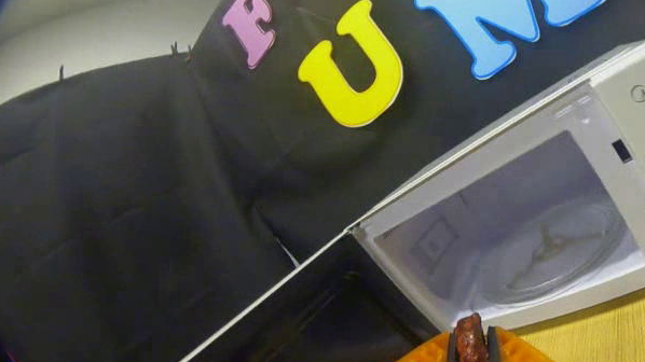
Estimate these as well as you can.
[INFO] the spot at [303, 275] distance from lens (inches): 13.8
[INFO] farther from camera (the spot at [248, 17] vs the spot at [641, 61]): spot at [248, 17]
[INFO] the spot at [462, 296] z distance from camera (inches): 17.2
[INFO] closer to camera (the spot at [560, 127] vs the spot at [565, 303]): spot at [560, 127]
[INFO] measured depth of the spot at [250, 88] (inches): 44.8
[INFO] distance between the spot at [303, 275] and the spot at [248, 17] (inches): 42.7
